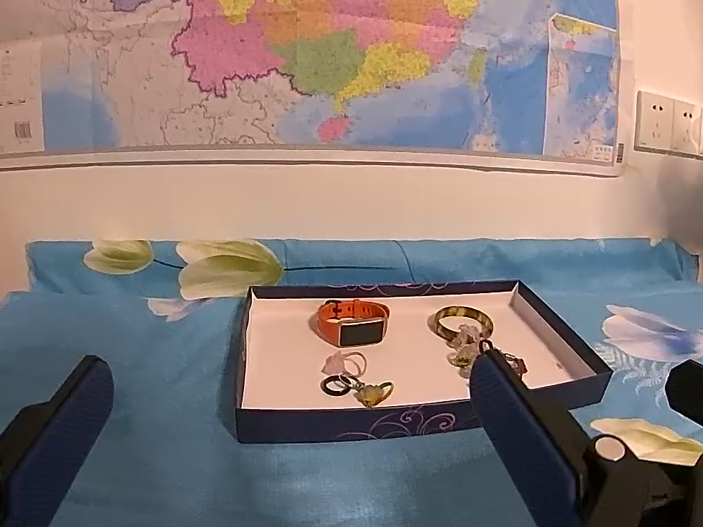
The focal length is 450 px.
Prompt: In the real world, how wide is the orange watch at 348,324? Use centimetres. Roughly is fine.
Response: 6 cm

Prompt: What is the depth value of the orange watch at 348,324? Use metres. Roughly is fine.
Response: 0.38 m

